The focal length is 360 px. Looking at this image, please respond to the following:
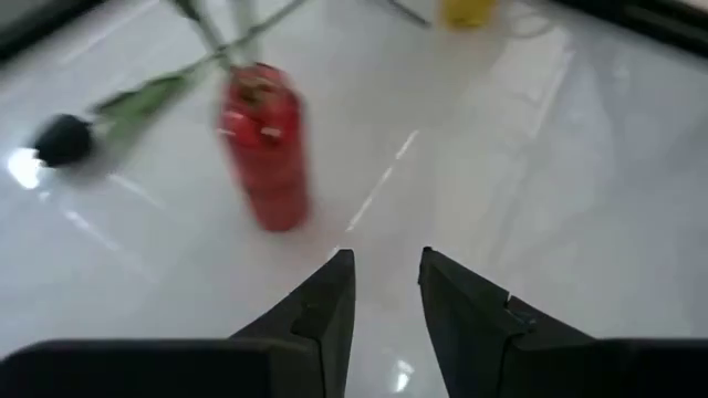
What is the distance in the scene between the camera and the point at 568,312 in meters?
0.281

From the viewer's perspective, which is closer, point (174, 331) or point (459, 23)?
point (174, 331)

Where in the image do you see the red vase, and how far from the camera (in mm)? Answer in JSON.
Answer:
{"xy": [266, 144], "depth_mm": 199}

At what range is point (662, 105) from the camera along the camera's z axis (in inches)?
15.82

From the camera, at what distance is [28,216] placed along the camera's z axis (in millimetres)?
283

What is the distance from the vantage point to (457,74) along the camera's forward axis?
1.295 ft

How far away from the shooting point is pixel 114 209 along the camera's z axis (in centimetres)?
29.1

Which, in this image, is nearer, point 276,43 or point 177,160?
point 177,160

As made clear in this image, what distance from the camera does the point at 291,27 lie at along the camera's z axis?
1.344 feet

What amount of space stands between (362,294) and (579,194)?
22.7cm

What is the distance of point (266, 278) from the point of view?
275 mm

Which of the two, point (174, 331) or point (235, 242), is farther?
point (235, 242)

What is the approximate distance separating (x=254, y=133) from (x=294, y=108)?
0.027 metres

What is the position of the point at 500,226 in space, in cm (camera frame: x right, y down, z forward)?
(12.5, 2.0, 31.2)

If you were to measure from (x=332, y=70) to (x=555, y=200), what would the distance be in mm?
258

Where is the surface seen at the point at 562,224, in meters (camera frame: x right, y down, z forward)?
(0.183, 0.020, 0.317)

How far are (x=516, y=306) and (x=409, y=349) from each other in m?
0.209

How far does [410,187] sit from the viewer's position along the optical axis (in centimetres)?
32.2
